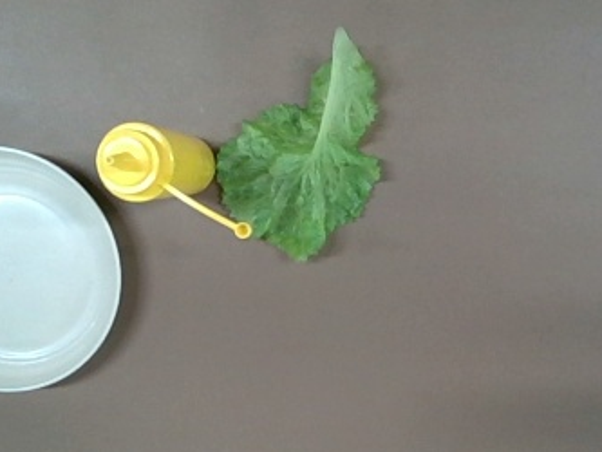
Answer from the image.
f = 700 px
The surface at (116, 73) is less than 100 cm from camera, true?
Yes.
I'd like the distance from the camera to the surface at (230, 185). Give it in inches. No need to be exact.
22 in.
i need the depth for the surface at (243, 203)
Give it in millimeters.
564 mm.
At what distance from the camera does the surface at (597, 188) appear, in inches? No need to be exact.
22 in.
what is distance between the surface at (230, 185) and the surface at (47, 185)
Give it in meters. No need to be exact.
0.14 m.
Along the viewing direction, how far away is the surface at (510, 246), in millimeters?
558 mm.
